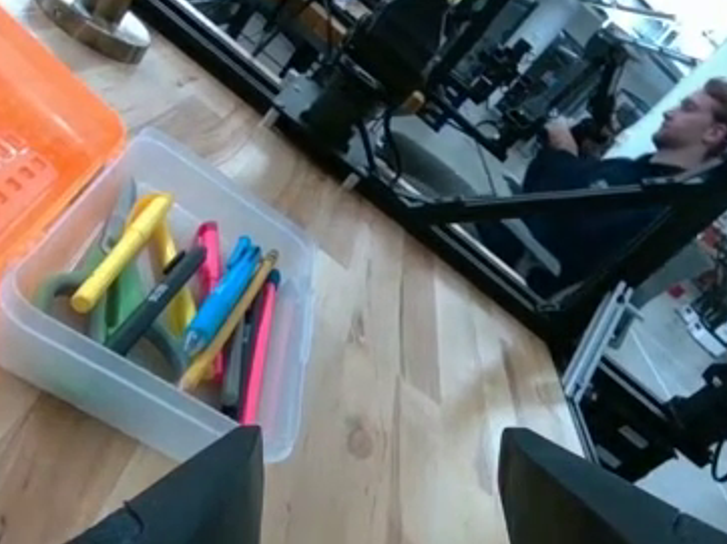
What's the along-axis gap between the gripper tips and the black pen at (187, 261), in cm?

24.9 centimeters.

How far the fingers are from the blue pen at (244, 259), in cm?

29.1 centimeters.

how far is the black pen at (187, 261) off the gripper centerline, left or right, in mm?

Left: 88 millimeters.

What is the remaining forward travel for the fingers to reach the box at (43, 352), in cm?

12.7 centimeters.

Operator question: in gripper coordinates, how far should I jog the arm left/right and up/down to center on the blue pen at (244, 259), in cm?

Left: 6.3 centimeters, then down: 2.6 centimeters.

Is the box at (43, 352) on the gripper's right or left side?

Left.

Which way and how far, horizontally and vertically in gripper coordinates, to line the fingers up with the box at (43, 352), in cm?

Left: 11.7 centimeters, then down: 2.7 centimeters.

